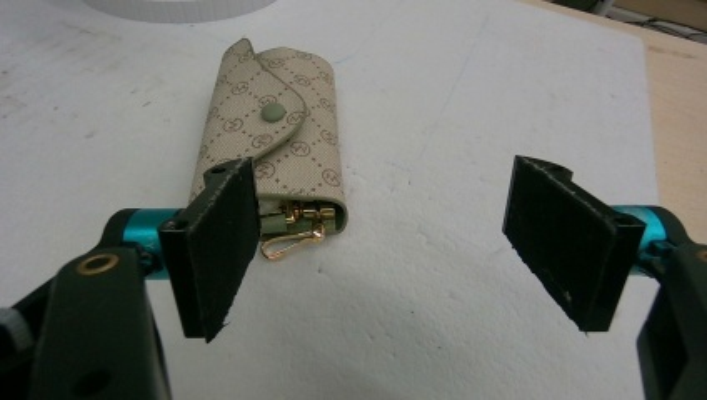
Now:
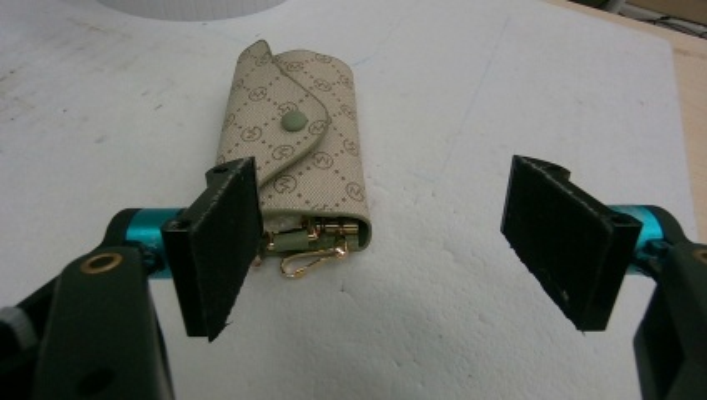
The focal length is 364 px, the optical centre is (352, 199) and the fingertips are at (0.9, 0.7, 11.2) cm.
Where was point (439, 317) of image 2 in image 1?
[412, 295]
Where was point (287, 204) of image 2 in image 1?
[266, 188]
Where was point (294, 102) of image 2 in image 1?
[274, 95]
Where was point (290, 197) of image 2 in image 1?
[269, 182]
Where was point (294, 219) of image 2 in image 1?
[273, 203]
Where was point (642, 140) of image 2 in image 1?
[612, 131]
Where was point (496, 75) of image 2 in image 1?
[473, 71]
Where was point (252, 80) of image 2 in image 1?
[235, 76]
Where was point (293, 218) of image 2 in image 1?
[272, 203]
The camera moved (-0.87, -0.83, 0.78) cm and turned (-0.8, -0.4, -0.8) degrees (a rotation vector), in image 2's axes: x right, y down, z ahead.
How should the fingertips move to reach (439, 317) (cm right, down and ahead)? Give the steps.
In image 1: (412, 295)
Lens distortion: small
Without the rotation = (412, 295) rotated by (0.8, 0.4, 0.8) degrees = (413, 291)
Disparity in x = 413 - 439 = -26 px
Pixels from centre = 413 - 352 = 61 px
Depth = (focal length * move right - pixels from centre * move ahead) / disparity = (364 * (-0.87) - 61 * 0.78) / (-26) = (-316.68 - 47.58) / (-26) = -364.26 / (-26) = 14.0 cm
Right of the camera = (x - centre x) * depth / focal length = (439 - 352) * 14.0 / 364 = 3.3 cm
Down from the camera = (y - centre y) * depth / focal length = (317 - 199) * 14.0 / 364 = 4.5 cm
Offset = (right, down, depth) - fingertips = (3.3, 4.5, 14.0) - (0.9, 0.7, 11.2) = (2.4, 3.8, 2.8) cm
Is that point where the fingertips would close? no
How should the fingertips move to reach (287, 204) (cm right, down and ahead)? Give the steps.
In image 1: (266, 188)
Lens distortion: small
Without the rotation = (266, 188) rotated by (0.8, 0.4, 0.8) degrees = (269, 182)
Disparity in y = 182 - 204 = -22 px
Pixels from centre = 182 - 199 = -17 px
Depth = (focal length * move down - pixels from centre * move ahead) / disparity = (364 * (-0.83) - (-17) * 0.78) / (-22) = (-302.12 - (-13.26)) / (-22) = -288.86 / (-22) = 13.1 cm
Right of the camera = (x - centre x) * depth / focal length = (287 - 352) * 13.1 / 364 = -2.3 cm
Down from the camera = (y - centre y) * depth / focal length = (204 - 199) * 13.1 / 364 = 0.2 cm
Offset = (right, down, depth) - fingertips = (-2.3, 0.2, 13.1) - (0.9, 0.7, 11.2) = (-3.2, -0.5, 1.9) cm
Is that point where the fingertips would close? no
